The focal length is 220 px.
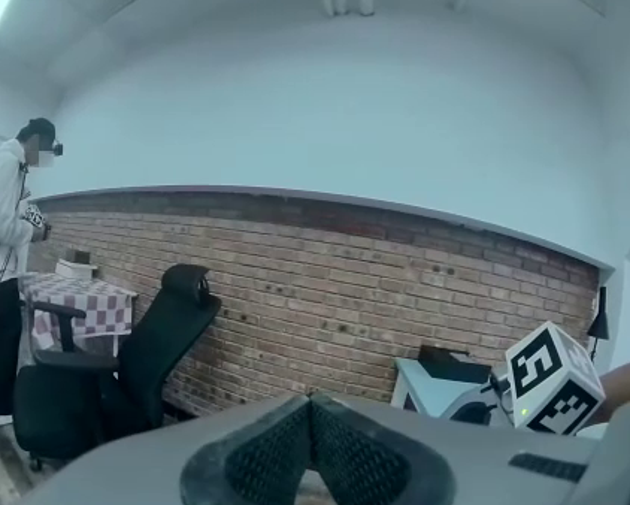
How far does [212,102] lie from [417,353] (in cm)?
178.0

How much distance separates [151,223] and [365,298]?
4.579ft

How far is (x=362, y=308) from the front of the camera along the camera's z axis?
1022 millimetres

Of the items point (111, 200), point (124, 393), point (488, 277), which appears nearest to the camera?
point (124, 393)

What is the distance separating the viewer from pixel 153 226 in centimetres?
128.7

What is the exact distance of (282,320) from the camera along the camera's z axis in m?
1.068

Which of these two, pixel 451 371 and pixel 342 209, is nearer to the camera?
pixel 451 371

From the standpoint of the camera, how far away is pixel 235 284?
113.4cm

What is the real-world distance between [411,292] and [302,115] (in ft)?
3.314

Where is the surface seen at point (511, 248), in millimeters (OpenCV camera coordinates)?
(996, -48, 954)

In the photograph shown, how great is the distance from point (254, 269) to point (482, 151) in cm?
126.3

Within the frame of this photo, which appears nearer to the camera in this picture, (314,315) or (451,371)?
(451,371)

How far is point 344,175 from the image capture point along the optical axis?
3.247 ft

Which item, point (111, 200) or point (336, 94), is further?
point (111, 200)

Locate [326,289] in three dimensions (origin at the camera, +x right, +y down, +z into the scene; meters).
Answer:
(0.054, 0.173, 1.061)

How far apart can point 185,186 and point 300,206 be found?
65.1 centimetres

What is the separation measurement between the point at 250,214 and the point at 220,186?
0.696ft

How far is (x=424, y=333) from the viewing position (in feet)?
3.147

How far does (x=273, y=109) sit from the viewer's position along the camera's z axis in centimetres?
110.5

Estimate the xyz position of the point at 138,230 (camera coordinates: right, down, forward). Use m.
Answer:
(-1.198, -0.181, 1.307)

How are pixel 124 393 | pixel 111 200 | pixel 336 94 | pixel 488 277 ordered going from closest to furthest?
pixel 124 393
pixel 488 277
pixel 336 94
pixel 111 200

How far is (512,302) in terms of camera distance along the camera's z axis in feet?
2.993

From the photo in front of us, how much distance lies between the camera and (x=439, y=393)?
23.80 inches
